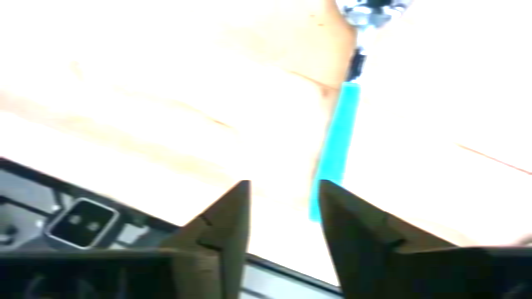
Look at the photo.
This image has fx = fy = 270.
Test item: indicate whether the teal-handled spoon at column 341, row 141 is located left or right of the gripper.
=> The answer is right.
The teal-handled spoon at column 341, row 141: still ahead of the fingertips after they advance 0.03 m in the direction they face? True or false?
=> true
